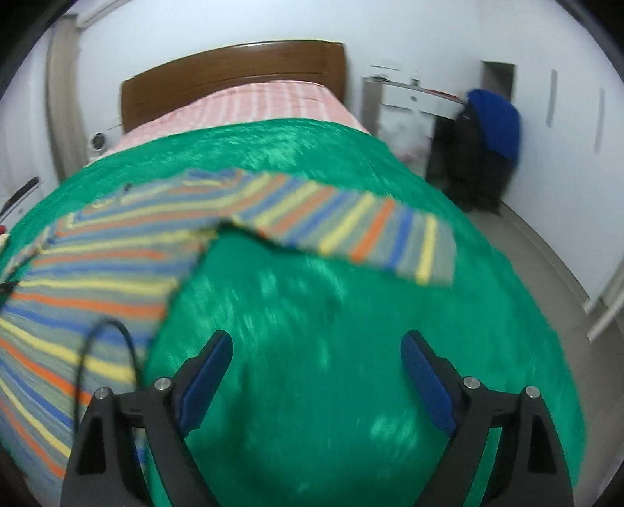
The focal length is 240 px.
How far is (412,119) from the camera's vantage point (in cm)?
119.2

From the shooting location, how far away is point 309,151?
439 mm

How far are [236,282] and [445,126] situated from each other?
5.439 ft

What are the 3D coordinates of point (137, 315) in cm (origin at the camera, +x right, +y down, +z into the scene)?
(-14.4, 3.9, 15.1)

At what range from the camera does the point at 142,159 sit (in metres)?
0.56

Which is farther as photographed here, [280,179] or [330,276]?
[280,179]

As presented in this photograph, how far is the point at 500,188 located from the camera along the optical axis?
4.262 feet

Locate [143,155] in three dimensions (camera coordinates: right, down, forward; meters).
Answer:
(-0.594, -0.387, 0.599)

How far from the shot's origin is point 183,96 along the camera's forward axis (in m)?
1.20

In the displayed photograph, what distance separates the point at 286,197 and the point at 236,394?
230mm

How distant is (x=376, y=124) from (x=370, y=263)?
56.34 inches

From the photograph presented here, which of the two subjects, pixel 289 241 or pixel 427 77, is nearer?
pixel 289 241

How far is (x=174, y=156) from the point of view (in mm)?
513

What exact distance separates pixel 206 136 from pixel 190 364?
2.786 ft

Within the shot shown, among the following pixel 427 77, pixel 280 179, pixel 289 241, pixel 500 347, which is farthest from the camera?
pixel 427 77

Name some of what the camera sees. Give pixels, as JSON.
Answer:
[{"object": "black cable", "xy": [133, 356]}, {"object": "blanket", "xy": [331, 389]}]

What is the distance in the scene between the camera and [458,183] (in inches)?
53.74

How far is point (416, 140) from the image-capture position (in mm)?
1273
